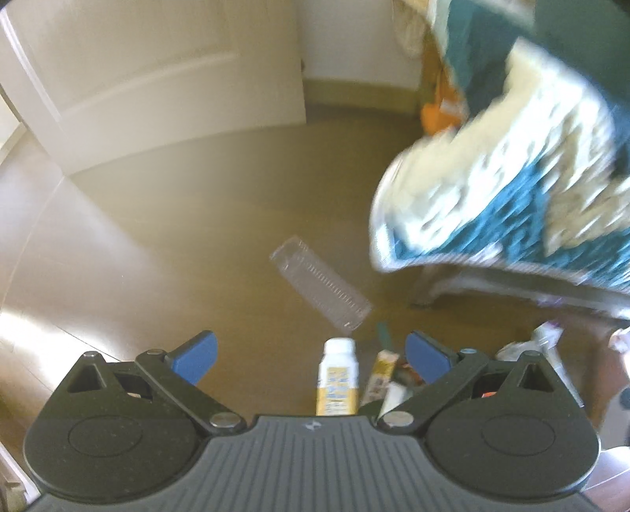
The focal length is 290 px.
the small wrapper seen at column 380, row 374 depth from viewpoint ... 15.1 in.
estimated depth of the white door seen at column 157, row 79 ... 19.0 in.
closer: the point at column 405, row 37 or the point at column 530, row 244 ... The point at column 530, row 244.
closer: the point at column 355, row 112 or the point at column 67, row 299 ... The point at column 67, row 299.
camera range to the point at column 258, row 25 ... 16.3 in.
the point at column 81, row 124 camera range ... 20.7 in.
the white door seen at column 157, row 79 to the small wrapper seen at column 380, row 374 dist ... 27.9 in.
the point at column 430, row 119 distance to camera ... 18.0 in.
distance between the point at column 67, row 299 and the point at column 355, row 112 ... 32.0 in.
